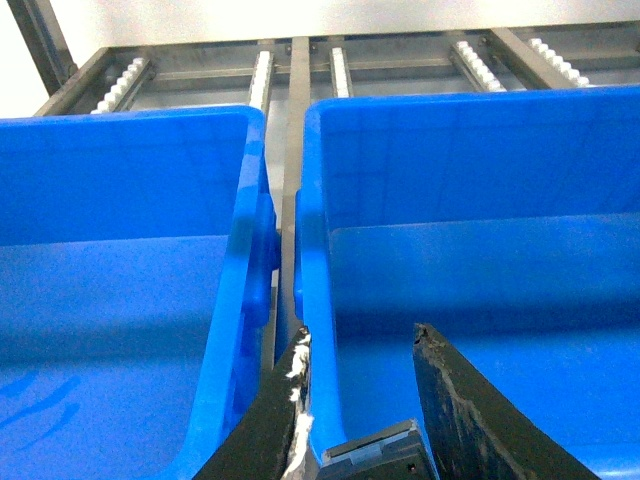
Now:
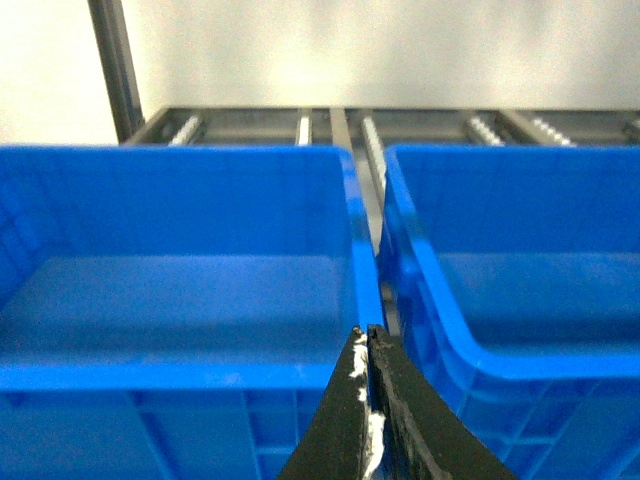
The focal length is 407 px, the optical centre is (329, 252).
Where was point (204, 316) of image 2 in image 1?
[114, 315]
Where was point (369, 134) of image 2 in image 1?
[336, 68]
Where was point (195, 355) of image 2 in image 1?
[99, 365]
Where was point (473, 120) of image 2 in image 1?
[460, 43]
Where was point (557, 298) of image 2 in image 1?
[526, 276]
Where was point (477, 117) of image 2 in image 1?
[465, 39]
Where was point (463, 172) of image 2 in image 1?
[411, 130]
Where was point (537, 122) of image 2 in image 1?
[535, 42]
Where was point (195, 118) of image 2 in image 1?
[140, 58]
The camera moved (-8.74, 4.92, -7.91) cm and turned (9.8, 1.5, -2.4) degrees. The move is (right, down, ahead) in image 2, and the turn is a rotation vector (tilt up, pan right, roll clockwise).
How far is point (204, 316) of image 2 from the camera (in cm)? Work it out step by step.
In image 1: (114, 315)
Lens distortion: small
Corrected for the turn = (114, 315) rotated by (-9.8, -1.5, 2.4) degrees = (87, 380)
Disparity in x = 87 - 204 = -117 px
Pixels from centre = 87 - 329 = -242 px
Depth = (focal length · move right - pixels from centre · move ahead) / disparity = (407 · (-8.74) - (-242) · (-7.91)) / (-117) = (-3557.18 - 1914.22) / (-117) = -5471.4 / (-117) = 46.8 cm
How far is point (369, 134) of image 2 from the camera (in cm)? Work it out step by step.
In image 1: (336, 68)
Lens distortion: small
Corrected for the turn = (336, 68) rotated by (-9.8, -1.5, 2.4) degrees = (331, 147)
Disparity in x = 331 - 369 = -38 px
Pixels from centre = 331 - 329 = 2 px
Depth = (focal length · move right - pixels from centre · move ahead) / disparity = (407 · (-8.74) - 2 · (-7.91)) / (-38) = (-3557.18 - (-15.82)) / (-38) = -3541.36 / (-38) = 93.2 cm
